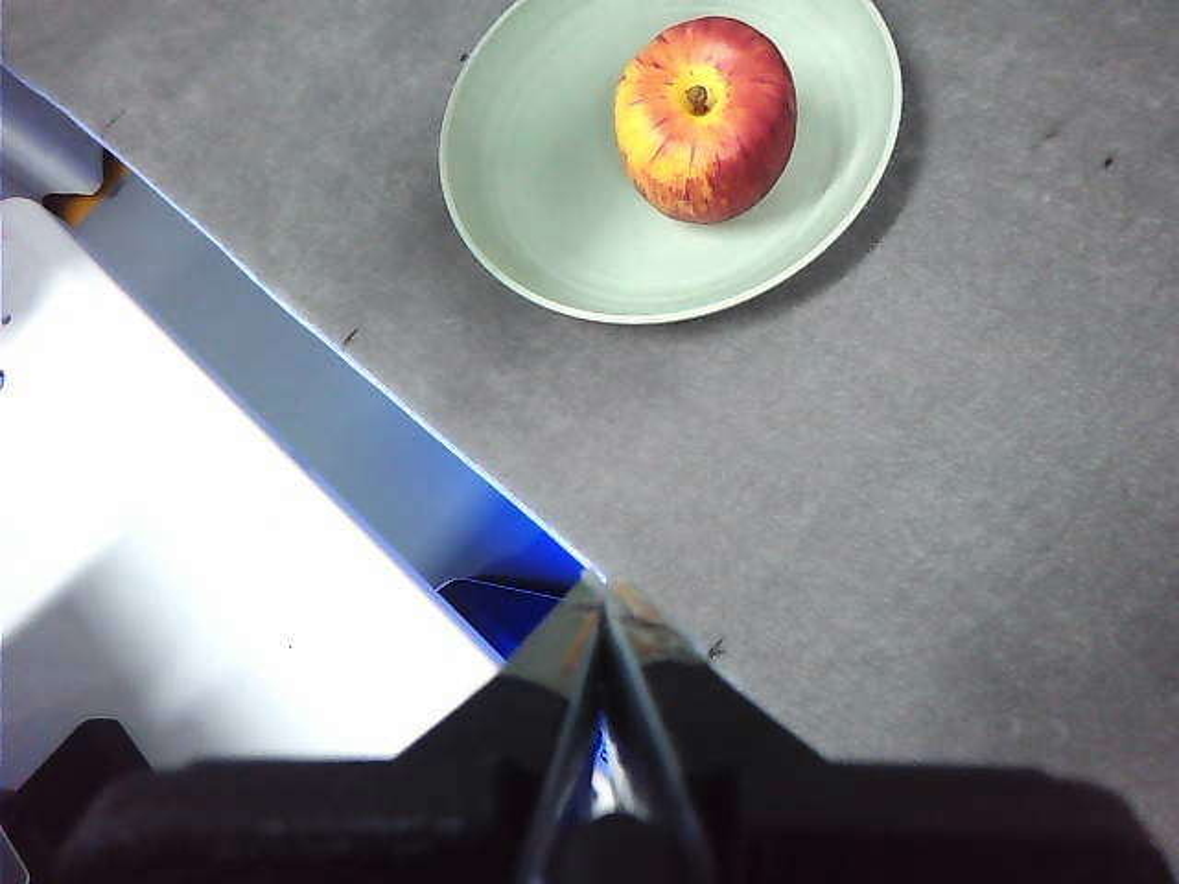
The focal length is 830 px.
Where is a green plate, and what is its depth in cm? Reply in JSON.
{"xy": [546, 207], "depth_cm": 38.8}
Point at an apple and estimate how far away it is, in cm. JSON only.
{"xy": [706, 102], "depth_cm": 30.6}
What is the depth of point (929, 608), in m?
0.296
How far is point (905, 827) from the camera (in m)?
0.054
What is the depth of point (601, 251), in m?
0.372
